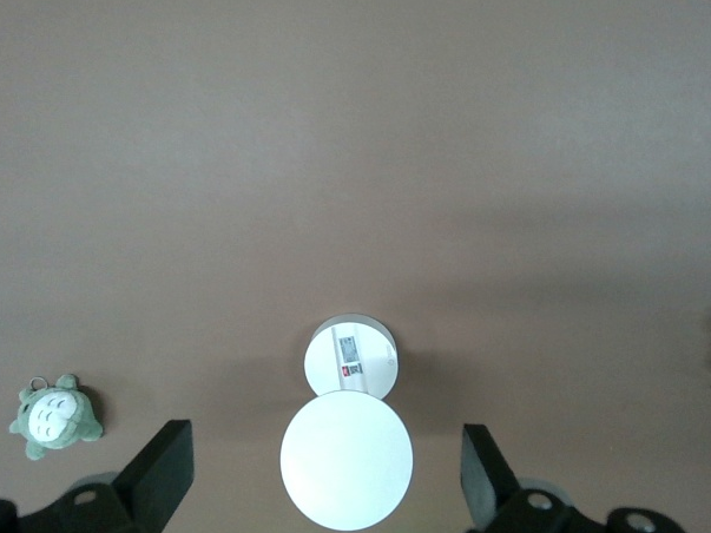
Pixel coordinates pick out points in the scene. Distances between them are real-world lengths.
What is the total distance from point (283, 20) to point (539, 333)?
0.49 meters

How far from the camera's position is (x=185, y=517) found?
0.66 m

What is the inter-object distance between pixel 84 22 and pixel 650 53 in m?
0.65

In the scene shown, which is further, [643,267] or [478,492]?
[643,267]

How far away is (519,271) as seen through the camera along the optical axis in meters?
0.57

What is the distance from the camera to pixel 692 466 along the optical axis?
0.62 m

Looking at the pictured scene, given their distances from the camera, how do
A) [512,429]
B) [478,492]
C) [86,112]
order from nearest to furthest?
[478,492], [86,112], [512,429]

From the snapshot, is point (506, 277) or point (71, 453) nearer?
point (506, 277)

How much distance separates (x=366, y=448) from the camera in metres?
0.40

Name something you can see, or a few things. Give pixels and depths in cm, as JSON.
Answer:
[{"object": "grey-green plush", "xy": [56, 415], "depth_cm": 57.2}]

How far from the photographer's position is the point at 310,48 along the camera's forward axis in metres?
0.53

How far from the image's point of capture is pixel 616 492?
2.060 feet

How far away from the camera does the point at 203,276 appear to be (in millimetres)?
589

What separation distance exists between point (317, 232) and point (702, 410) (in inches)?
22.13

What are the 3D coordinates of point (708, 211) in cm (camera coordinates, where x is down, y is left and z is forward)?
(-6.6, -42.7, 55.0)

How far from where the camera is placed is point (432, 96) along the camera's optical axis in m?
0.54

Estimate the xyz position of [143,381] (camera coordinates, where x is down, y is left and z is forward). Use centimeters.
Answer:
(15.8, 29.2, 62.2)

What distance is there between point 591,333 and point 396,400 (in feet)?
0.88
